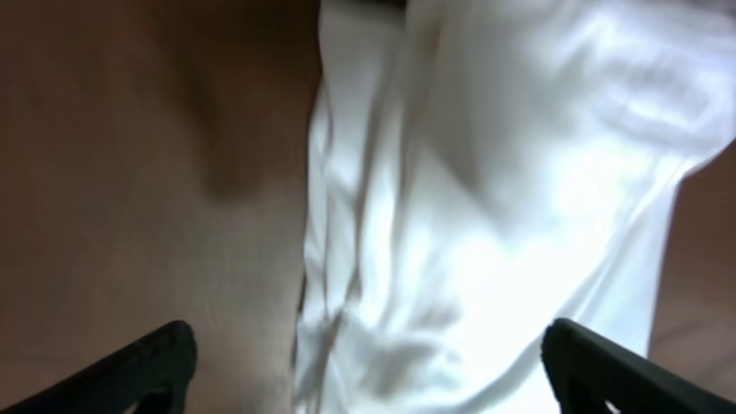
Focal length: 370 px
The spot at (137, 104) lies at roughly 0.147 m from the camera.
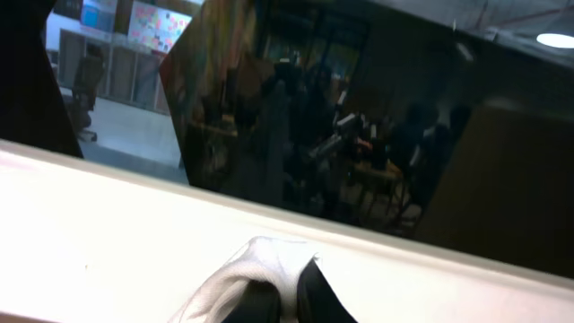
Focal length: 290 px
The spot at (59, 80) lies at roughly 0.517 m from the camera.
